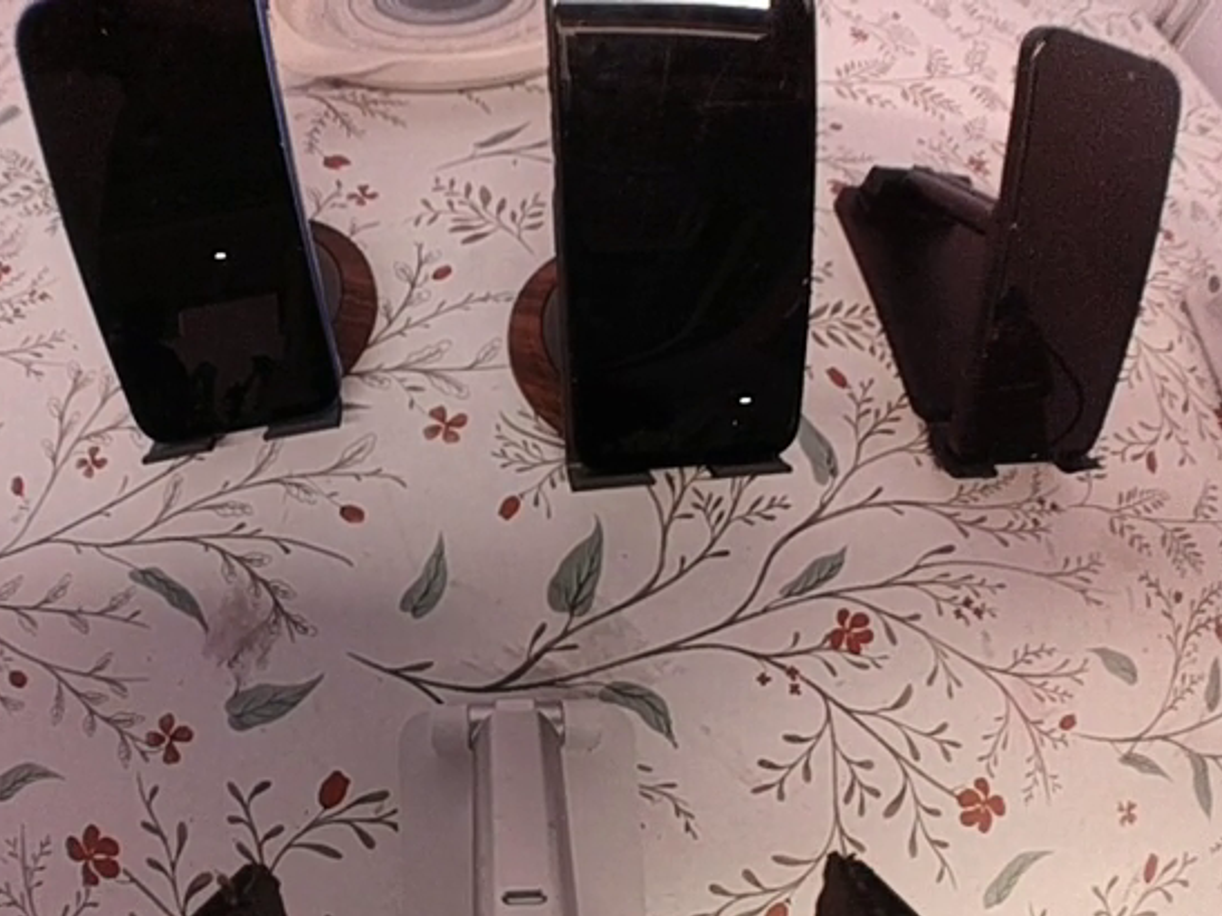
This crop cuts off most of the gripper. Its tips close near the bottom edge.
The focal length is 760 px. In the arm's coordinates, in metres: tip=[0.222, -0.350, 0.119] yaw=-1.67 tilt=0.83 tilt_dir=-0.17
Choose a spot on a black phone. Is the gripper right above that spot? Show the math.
Black phone: at (157, 106)
Where the gripper would land: (529, 878)
Offset right in the image ≈ -0.104 m
Offset up in the image ≈ 0.177 m
Image right, in the arm's axes = (cos(yaw), sin(yaw)) = (cos(-1.67), sin(-1.67)) = (-0.099, -0.995)
Image up, in the arm's axes = (-sin(yaw), cos(yaw)) = (0.995, -0.099)
Move = offset right × image right + offset up × image up = -0.104 × (-0.099, -0.995) + 0.177 × (0.995, -0.099) = (0.186, 0.086) m
Goal = tip + move = (0.222, -0.350) + (0.186, 0.086) = (0.408, -0.264) m
Distance to move = √(0.186² + 0.086²) = 0.205 m
Lined up (within 0.02 m)? 0.205 ≥ 0.02, so no
